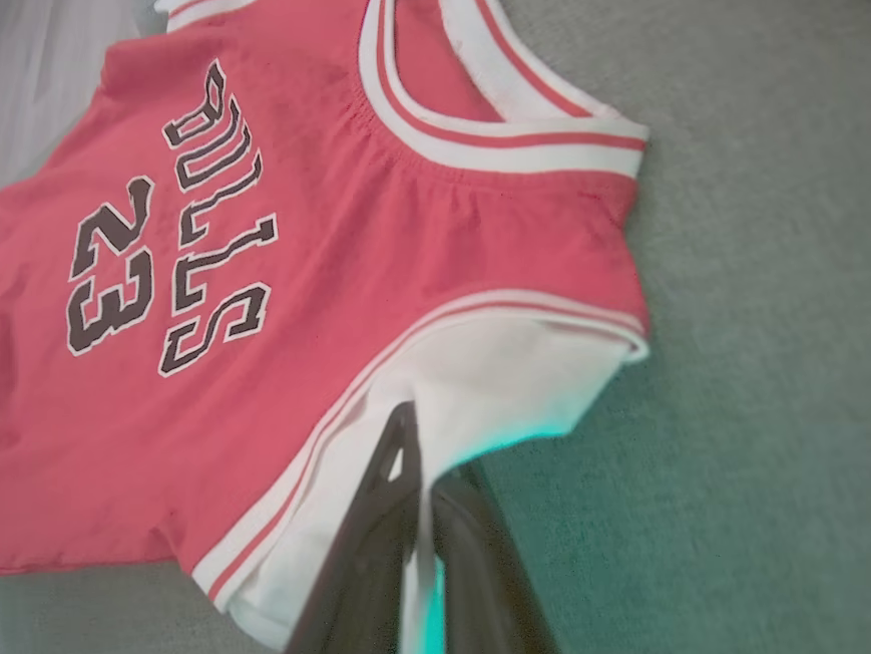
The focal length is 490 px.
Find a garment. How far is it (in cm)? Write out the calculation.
Position in the image: (308, 244)
Opposite edges: (23, 571), (525, 49)
Apparent size = sqrt((525 - 23)^2 + (571 - 49)^2) = 724 px
Actual size: about 30.1 cm
Depth = focal length * actual size / apparent size = 490 * 30.1 / 724 = 20.4 cm
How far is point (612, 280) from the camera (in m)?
0.14
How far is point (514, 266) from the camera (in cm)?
15.8
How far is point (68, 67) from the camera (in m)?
1.40
